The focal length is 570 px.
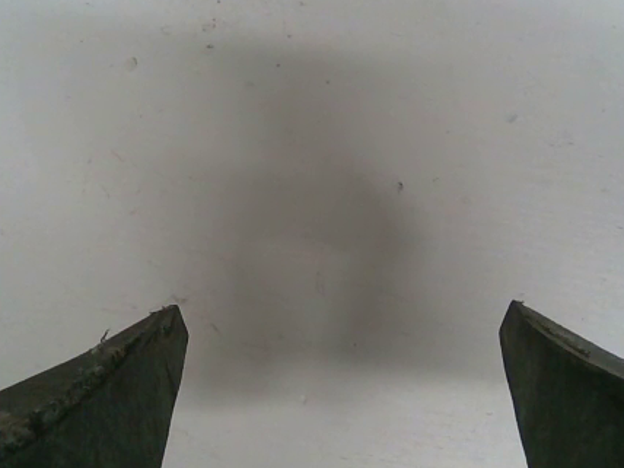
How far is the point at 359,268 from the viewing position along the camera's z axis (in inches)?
7.39

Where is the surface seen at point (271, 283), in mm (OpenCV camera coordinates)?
(-13, 16, 187)

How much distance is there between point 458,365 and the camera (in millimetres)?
185

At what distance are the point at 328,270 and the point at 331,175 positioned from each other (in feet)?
0.103

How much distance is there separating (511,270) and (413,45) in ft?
0.271

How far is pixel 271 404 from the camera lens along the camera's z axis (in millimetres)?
183

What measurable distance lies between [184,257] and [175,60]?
67mm

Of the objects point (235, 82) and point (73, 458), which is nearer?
point (73, 458)

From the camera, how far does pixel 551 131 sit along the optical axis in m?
0.193

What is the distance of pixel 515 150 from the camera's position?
19.2 cm

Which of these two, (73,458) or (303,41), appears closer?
(73,458)

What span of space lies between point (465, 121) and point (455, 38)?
1.15 inches

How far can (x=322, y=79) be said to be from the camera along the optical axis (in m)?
0.194

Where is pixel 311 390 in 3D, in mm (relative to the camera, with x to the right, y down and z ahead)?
(0, 50, 184)

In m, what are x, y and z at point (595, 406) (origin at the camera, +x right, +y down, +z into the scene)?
(0.048, 0.029, 0.096)

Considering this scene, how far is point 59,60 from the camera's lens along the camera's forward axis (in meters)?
0.195

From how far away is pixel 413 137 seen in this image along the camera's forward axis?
19.2 centimetres

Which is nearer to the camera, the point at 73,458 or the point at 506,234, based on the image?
the point at 73,458

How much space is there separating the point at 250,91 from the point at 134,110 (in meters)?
0.040

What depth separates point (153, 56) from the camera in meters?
0.195

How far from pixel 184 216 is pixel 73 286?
0.043m
